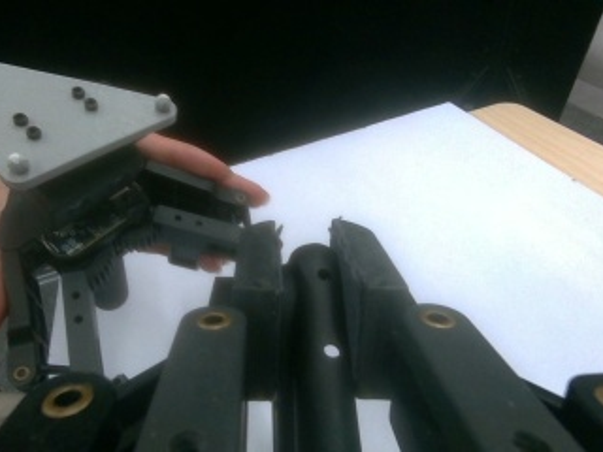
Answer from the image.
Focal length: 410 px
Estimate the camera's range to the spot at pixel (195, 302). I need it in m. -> 0.341 metres
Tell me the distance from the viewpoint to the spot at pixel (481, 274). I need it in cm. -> 34.0 centimetres
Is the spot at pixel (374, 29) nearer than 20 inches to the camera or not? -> no
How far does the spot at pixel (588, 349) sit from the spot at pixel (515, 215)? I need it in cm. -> 13.6 centimetres
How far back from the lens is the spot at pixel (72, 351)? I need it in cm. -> 14.7 centimetres
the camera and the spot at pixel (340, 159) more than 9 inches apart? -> yes
